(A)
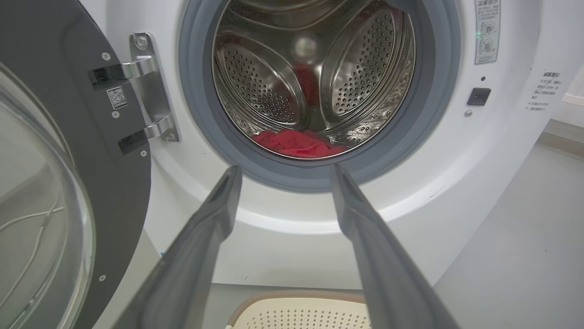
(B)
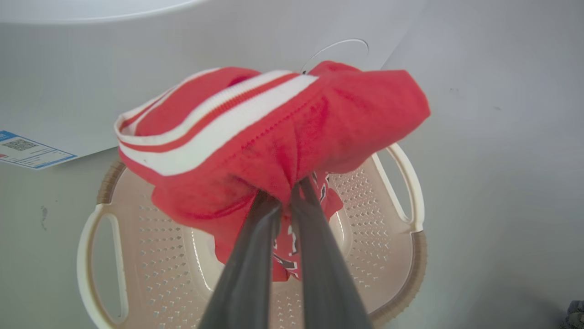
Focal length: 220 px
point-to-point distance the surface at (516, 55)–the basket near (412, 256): 60 cm.
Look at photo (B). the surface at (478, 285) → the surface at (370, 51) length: 41 cm.
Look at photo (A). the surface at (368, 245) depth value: 7 cm.
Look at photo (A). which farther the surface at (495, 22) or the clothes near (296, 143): The clothes near (296, 143).
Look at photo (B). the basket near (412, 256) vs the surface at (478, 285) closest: The basket near (412, 256).
